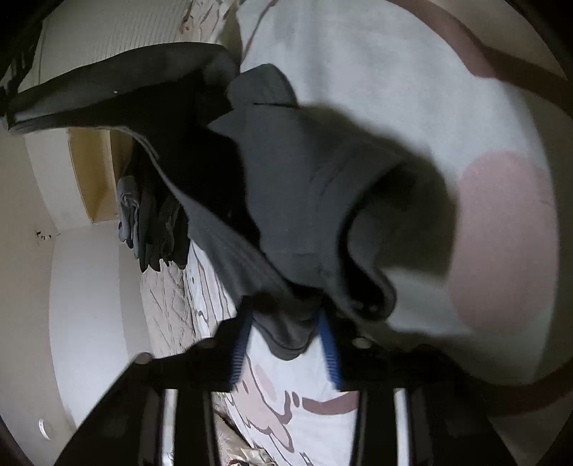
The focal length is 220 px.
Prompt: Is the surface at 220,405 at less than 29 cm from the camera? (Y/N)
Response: N

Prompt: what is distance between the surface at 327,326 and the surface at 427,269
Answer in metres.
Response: around 0.046 m

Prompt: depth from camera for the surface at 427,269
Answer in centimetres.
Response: around 5.3 cm

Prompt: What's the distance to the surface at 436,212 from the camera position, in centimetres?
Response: around 4.8 cm

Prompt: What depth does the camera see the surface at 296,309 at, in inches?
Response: around 3.9 in

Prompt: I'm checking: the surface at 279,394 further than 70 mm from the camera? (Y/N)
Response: Y

